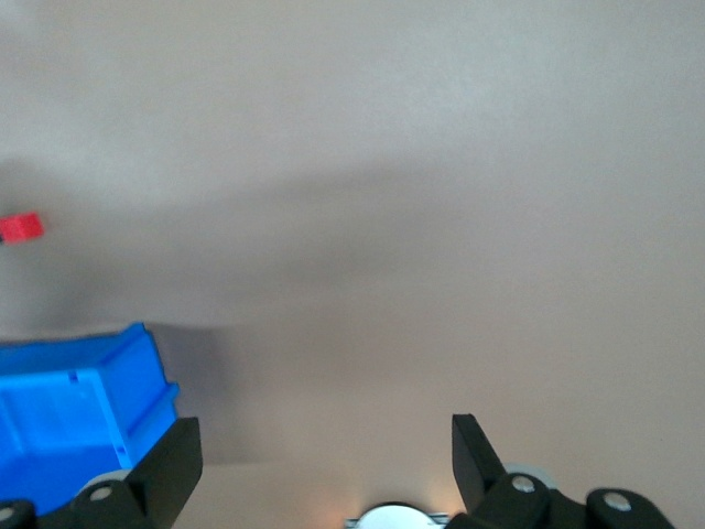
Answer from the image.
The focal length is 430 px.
- What depth does the camera see the red cube at 21,229 at?
- About 62.6 centimetres.
- Looking at this photo, what's the depth of the spot at 631,377?
- About 62.7 centimetres.
- What is the depth value of the spot at 611,384?
- About 63.4 centimetres.
